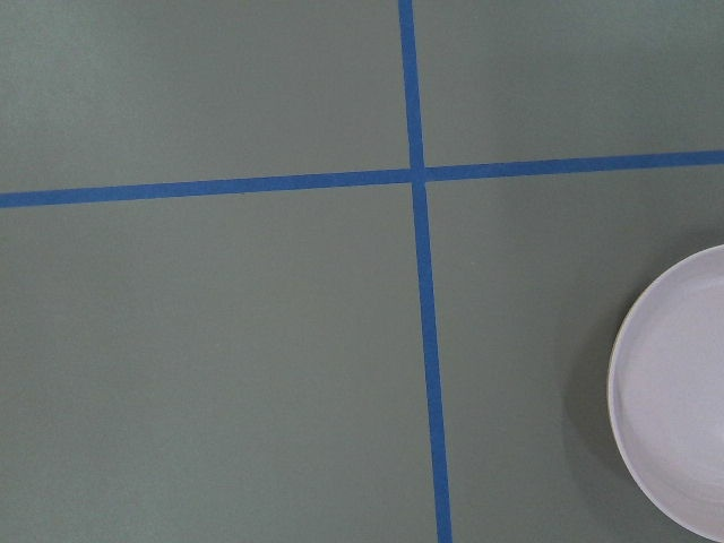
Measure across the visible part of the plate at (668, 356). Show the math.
Physical span ~ 15.8 cm
Edge pixels: (665, 272), (665, 514)
Span in the image = 514 - 272 = 242 px
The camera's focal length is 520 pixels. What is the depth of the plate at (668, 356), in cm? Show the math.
Depth = focal length * physical span / span in the image = 520 * 15.8 / 242 = 34.0 cm
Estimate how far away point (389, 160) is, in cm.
37.3
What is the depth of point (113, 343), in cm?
36.6
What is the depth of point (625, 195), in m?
0.37
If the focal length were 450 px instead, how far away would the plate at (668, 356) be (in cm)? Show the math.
Depth = focal length * physical span / span in the image = 450 * 15.8 / 242 = 29.4 cm
